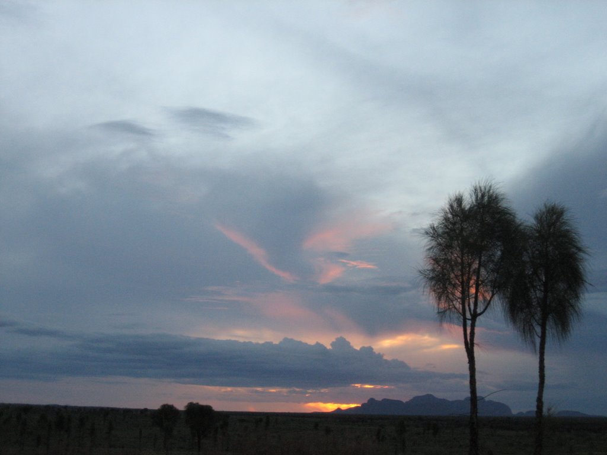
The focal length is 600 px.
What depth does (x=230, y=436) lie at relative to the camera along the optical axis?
4209 cm

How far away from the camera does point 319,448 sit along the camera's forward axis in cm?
2389

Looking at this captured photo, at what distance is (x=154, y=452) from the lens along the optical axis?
92.2 ft

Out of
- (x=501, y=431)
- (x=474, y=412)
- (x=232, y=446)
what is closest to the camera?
(x=474, y=412)

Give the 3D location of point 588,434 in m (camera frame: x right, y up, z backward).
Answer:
(29.98, -21.76, -62.72)

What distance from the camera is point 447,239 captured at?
83.5ft

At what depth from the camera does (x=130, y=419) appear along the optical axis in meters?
76.0

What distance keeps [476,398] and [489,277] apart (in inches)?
195

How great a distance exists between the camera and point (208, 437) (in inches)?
1633

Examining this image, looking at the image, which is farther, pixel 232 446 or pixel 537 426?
pixel 232 446

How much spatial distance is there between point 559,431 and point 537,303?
41801 millimetres

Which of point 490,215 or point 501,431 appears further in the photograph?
point 501,431

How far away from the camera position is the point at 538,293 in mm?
25141

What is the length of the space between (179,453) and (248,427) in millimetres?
31823

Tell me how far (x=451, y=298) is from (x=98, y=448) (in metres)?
20.0

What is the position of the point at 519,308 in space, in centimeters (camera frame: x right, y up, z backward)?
(917, -343, -2534)

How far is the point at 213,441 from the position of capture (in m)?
35.9

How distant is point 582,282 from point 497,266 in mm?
3538

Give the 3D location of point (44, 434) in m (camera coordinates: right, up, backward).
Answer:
(-17.75, -14.21, -40.97)

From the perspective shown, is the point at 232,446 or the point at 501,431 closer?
the point at 232,446

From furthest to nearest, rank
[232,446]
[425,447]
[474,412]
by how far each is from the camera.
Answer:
[425,447]
[232,446]
[474,412]

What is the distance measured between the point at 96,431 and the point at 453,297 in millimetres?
36931

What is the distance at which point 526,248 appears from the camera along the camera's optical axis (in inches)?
984
